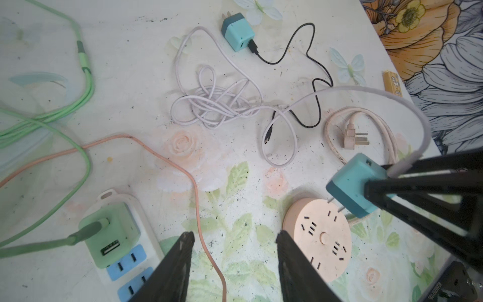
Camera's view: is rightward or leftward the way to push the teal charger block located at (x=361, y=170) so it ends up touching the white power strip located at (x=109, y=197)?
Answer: leftward
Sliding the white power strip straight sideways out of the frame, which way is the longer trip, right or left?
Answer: right
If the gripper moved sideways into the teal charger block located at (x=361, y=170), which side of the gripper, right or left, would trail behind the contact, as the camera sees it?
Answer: left
